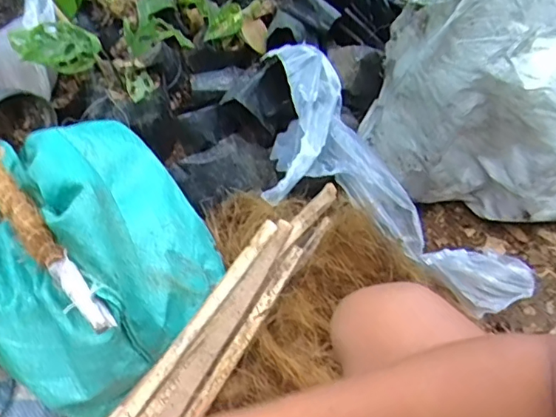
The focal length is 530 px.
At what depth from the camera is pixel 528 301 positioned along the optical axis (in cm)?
81.7

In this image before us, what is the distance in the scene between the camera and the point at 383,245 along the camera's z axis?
2.485ft

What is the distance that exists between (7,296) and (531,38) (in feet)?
2.349

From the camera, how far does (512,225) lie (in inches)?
35.29

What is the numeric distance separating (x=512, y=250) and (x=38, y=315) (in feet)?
2.403

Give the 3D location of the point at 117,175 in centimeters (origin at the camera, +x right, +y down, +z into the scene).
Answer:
(-22.4, -4.6, 73.9)

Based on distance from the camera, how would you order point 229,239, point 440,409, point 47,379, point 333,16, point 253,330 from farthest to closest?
1. point 333,16
2. point 229,239
3. point 253,330
4. point 47,379
5. point 440,409

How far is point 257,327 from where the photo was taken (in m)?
0.723

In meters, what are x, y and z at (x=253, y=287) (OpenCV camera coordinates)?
(-0.033, 0.109, 0.735)

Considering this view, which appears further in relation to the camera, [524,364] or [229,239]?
[229,239]

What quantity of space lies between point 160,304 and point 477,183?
539 mm

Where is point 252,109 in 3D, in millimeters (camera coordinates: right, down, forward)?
(-43, -166, 890)

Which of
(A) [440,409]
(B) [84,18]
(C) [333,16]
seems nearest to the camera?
(A) [440,409]

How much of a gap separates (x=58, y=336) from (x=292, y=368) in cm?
29.1

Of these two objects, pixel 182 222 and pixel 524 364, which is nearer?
pixel 524 364

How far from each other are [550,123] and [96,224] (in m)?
0.615

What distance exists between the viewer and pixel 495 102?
72.6cm

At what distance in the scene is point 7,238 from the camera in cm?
64.0

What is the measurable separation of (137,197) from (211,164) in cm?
19.8

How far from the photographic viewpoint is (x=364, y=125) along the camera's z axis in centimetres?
98.3

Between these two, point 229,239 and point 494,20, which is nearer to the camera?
point 494,20

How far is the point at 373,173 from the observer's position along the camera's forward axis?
82.2 centimetres

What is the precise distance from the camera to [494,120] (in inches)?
29.90
